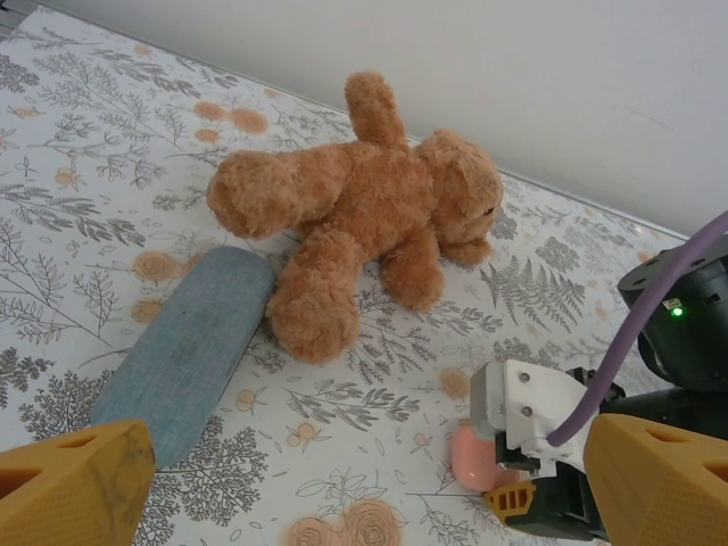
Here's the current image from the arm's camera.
> Which of the point at (x=650, y=115) and the point at (x=267, y=305) is at the greater distance from the camera? Tell me briefly.
The point at (x=650, y=115).
> How far is the point at (x=650, y=115) away from the point at (x=267, y=305)? Tell me briefly.
60.8 centimeters or so.
> Does the point at (x=247, y=234) appear closer to the camera than the point at (x=425, y=249) in this picture? Reply YES or NO.
YES
> Tell me the distance between the camera and the point at (x=449, y=266). Tell me briefly.
Depth: 46.9 centimeters.
